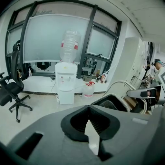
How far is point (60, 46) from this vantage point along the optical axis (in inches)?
37.23

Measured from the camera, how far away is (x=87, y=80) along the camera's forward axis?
132.2cm

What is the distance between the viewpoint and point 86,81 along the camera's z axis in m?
1.323

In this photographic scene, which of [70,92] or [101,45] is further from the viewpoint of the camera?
[101,45]

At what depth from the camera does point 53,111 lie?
85.2cm

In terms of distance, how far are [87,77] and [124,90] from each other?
1119 millimetres

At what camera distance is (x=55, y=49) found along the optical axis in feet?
3.127

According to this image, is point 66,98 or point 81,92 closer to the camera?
point 66,98

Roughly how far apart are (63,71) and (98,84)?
1040 mm

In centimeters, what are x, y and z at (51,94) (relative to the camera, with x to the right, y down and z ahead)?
(-81.3, 31.2, 116.4)

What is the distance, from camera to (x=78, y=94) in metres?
1.359

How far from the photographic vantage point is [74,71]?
2.263 ft

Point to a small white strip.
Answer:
(92, 137)

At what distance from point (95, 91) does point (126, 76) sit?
3.093 feet

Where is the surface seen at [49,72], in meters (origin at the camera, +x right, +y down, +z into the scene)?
(-0.942, -0.261, 1.243)

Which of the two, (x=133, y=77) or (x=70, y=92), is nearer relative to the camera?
(x=70, y=92)

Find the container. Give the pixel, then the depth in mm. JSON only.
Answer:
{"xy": [113, 104], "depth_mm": 317}

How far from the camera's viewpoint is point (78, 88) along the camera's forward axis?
1255mm

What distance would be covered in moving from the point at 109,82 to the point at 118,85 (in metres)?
0.325
